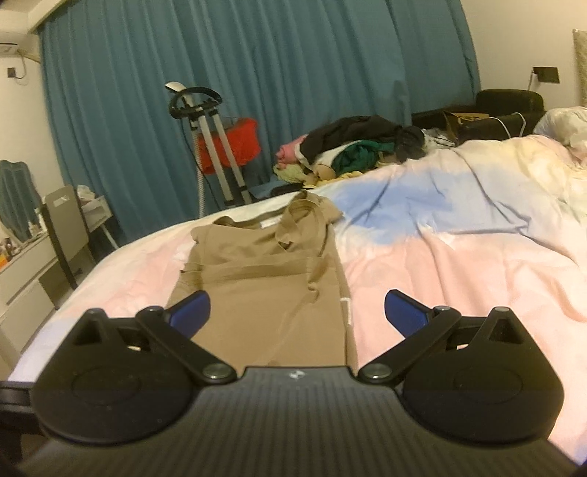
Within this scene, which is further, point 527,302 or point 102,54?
point 102,54

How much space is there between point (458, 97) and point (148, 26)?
2141mm

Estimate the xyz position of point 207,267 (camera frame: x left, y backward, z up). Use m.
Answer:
(0.142, -0.403, -0.060)

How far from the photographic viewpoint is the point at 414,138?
118.1cm

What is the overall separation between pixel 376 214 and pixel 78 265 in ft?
5.519

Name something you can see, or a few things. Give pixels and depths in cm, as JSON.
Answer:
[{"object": "bed", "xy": [458, 264], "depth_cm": 29.2}, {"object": "tan shirt", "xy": [264, 279], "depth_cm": 36.5}]

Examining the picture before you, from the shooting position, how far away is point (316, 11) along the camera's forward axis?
124.5 cm

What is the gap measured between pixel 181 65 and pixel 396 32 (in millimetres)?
1352

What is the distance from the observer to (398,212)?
45.9cm

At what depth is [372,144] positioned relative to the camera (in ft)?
3.860

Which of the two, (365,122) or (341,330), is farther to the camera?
(365,122)

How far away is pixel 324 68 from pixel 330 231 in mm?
1373

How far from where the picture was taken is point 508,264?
266 mm

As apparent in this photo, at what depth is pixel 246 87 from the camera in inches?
56.44

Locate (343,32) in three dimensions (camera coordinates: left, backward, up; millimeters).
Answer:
(-270, -1308, 1173)

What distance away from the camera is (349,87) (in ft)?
4.801

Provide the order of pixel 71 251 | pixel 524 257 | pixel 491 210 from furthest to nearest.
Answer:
pixel 71 251 > pixel 491 210 > pixel 524 257

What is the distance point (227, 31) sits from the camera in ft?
4.172
